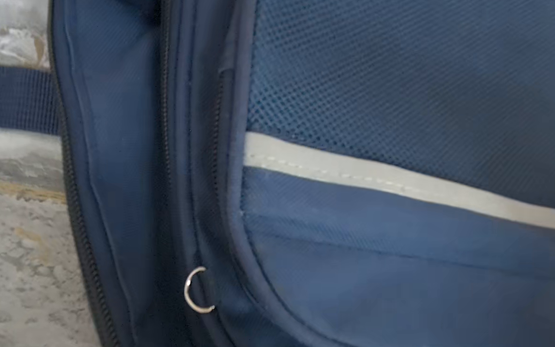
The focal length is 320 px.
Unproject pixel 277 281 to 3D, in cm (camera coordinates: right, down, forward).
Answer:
(0.0, 2.8, 8.6)

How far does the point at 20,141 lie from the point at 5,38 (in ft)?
0.136

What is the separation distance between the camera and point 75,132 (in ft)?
0.315

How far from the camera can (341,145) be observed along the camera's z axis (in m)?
0.102

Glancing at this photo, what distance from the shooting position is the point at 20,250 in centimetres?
11.2

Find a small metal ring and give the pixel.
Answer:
[199, 290]

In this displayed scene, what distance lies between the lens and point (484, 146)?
0.128 m

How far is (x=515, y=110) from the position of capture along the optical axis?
0.142 metres

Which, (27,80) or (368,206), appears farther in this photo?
(27,80)

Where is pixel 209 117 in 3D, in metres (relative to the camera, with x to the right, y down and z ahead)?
(-0.021, -0.015, 0.096)

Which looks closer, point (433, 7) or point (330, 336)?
point (330, 336)

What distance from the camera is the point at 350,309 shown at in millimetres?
93

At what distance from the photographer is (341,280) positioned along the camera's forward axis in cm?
9.4

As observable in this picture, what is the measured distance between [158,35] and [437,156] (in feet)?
0.353

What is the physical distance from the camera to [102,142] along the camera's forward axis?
0.099m

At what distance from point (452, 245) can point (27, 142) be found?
0.163 m

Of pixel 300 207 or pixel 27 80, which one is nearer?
pixel 300 207

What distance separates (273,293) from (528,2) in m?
0.170
